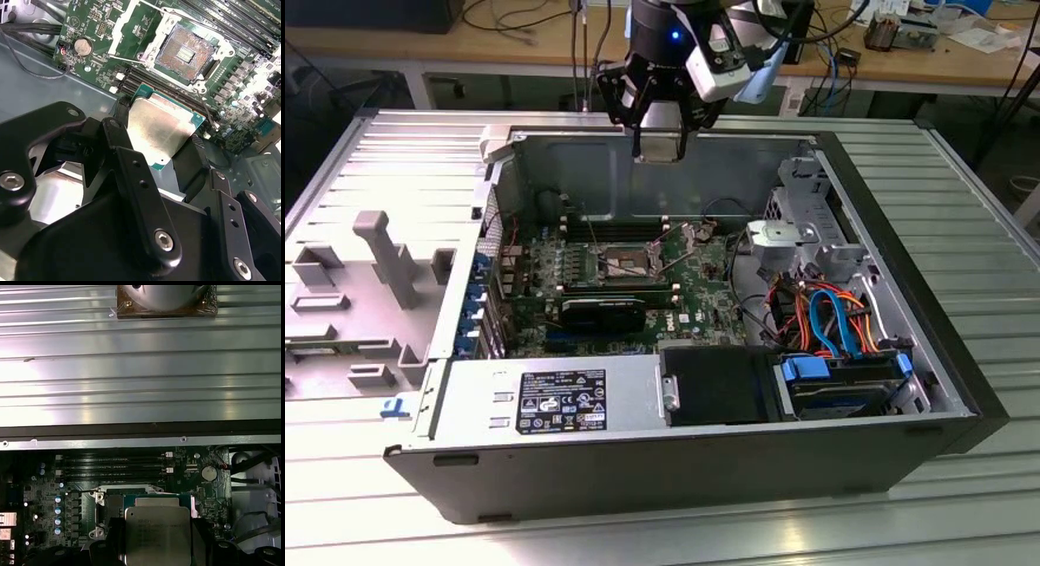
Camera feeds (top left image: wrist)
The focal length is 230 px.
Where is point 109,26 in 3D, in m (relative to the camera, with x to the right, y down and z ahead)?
(-0.036, -0.132, 0.266)

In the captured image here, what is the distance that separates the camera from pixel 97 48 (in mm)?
280

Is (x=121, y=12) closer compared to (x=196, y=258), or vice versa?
(x=196, y=258)

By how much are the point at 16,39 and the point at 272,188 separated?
35.9cm

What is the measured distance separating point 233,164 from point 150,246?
0.29 metres

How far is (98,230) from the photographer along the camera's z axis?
0.07 meters

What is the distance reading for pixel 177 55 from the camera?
28.0 cm

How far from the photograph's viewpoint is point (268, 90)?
1.003 ft

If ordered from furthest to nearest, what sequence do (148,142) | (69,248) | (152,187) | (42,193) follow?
(42,193) → (148,142) → (152,187) → (69,248)

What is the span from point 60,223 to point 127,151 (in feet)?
0.13

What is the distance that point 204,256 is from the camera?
0.247 feet

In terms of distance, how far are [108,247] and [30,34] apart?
30.5 centimetres

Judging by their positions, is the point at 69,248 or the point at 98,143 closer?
the point at 69,248

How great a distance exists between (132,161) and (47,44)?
27.1 cm

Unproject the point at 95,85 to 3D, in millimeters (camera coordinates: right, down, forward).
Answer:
(-60, -74, 308)

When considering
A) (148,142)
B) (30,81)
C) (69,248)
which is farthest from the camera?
(30,81)

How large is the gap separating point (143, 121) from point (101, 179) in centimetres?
6.2

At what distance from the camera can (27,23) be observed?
0.891 ft

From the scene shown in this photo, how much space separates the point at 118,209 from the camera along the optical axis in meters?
0.08

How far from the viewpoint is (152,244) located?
2.43 inches

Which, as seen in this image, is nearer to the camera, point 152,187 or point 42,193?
point 152,187

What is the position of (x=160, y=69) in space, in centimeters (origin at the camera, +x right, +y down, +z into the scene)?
(2.6, -8.9, 29.3)

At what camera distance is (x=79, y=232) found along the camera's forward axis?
65mm
